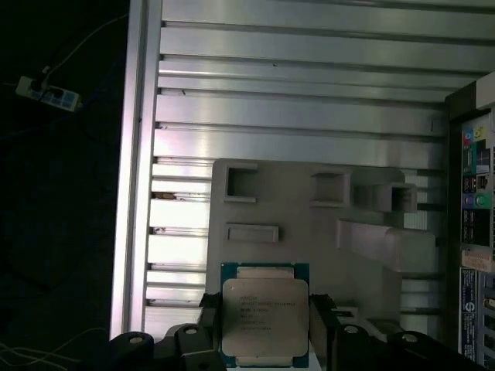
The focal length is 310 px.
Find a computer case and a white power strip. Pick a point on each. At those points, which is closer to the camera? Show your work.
Computer case: at (472, 232), depth ~ 31.6 cm
White power strip: at (50, 96), depth ~ 114.8 cm
Compare the depths: 31.6 < 114.8
Closer to the camera: computer case
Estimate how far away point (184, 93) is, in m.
0.354
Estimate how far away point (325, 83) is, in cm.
35.4
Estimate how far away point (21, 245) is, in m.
1.130
